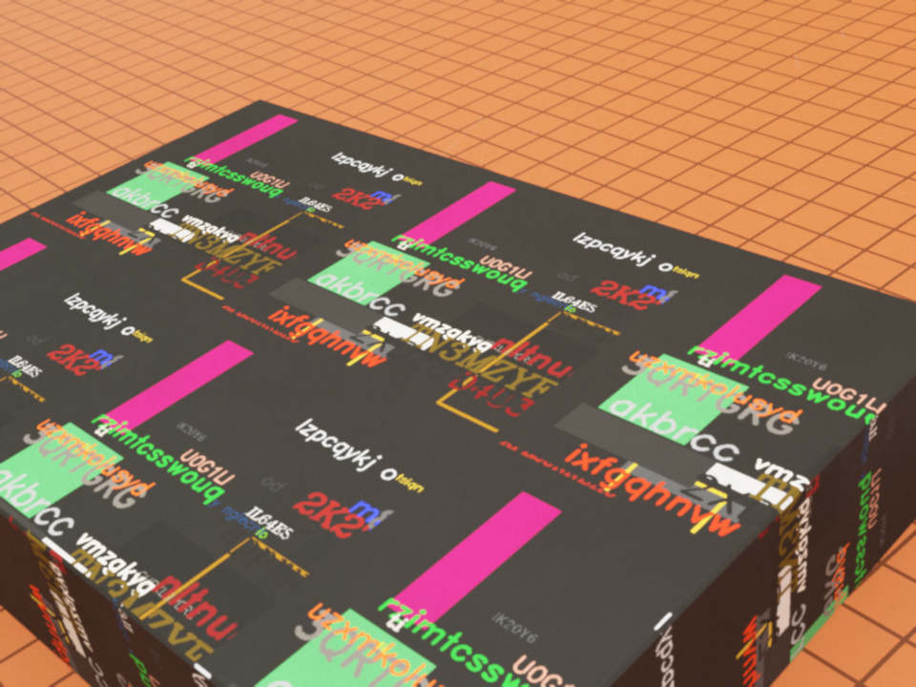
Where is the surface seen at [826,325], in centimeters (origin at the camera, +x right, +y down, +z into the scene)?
(9.1, -0.4, 31.2)

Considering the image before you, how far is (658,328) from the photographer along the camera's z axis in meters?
0.320

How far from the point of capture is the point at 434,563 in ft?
0.851

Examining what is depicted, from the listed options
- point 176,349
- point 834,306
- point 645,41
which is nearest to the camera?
point 834,306

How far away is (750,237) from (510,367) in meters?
0.174

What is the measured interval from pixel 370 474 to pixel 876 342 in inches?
4.96

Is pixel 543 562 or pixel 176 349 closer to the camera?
pixel 543 562

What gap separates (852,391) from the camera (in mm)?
289

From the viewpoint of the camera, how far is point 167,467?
0.297 m

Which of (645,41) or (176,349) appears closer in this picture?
(176,349)

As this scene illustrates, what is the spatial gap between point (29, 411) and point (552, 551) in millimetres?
148

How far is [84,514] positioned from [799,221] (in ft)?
0.932

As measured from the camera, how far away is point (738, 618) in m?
0.262

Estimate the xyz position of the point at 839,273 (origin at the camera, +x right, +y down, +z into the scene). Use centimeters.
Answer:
(13.0, -2.4, 42.7)

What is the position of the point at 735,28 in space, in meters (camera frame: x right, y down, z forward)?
(0.137, -0.156, 0.620)

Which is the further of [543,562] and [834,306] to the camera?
[834,306]

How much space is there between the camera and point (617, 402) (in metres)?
0.297

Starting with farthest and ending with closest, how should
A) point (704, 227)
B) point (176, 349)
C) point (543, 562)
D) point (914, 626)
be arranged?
point (704, 227), point (176, 349), point (914, 626), point (543, 562)

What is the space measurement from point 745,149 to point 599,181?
2.46 inches

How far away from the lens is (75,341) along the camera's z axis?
0.349 metres

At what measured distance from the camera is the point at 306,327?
0.340 m

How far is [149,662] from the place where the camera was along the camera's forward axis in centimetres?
26.5

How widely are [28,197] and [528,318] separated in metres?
0.314
